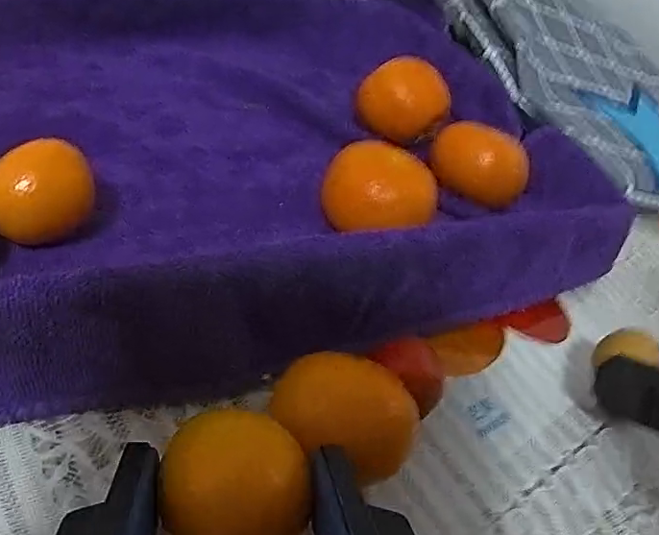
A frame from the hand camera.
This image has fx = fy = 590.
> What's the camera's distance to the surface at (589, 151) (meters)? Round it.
0.31 m
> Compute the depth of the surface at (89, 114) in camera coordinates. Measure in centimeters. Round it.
22 cm
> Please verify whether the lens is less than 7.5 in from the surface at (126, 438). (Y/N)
Y
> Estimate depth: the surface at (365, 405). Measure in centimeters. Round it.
13 cm
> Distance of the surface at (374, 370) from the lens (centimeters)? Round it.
14 cm
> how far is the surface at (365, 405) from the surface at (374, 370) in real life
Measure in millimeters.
11 mm
